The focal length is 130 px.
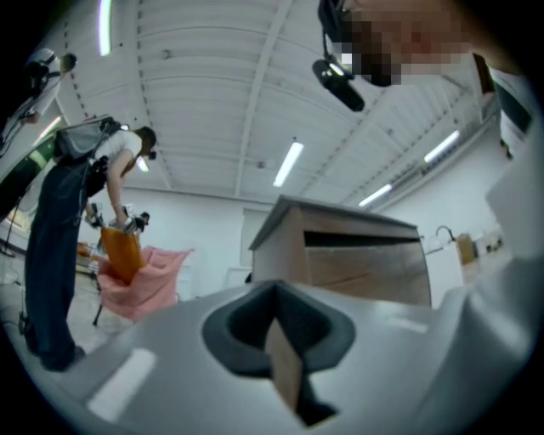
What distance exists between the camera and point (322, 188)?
349.2cm

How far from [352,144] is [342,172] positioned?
3.413ft

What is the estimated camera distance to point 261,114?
1.682 metres

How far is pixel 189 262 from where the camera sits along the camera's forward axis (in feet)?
7.478

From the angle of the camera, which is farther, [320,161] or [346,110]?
[320,161]

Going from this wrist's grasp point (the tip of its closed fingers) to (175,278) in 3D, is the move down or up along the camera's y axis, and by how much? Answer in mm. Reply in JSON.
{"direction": "down", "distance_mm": 480}

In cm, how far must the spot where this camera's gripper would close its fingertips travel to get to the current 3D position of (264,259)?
28.4

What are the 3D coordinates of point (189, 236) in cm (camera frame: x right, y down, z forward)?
(-202.4, 43.9, 273.9)

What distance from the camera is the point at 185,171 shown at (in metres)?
2.625

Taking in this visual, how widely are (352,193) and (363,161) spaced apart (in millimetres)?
1370

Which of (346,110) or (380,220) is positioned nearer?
(380,220)

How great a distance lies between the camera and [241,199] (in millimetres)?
3652

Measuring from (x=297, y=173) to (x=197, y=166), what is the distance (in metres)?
2.364

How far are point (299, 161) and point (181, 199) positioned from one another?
3.171 m

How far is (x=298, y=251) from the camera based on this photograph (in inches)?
7.78

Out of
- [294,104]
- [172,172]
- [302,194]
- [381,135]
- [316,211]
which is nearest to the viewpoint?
[316,211]

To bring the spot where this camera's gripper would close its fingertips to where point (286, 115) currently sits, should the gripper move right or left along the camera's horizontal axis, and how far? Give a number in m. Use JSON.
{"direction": "right", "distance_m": 0.197}

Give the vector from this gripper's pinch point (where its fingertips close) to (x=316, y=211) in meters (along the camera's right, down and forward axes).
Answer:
(0.079, -0.066, 0.137)

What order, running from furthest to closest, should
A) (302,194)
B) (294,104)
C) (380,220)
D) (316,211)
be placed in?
(302,194), (294,104), (380,220), (316,211)

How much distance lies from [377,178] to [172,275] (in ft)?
14.931

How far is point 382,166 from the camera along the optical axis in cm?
258.7

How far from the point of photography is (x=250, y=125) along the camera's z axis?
1.699 m

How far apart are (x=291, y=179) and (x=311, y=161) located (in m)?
0.723

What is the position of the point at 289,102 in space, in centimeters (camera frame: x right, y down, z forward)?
(24.2, -174.0, 151.1)

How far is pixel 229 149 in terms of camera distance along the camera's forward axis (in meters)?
2.262

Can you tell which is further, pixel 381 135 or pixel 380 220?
pixel 381 135

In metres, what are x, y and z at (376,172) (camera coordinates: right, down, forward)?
(2.765, -1.252, 2.776)
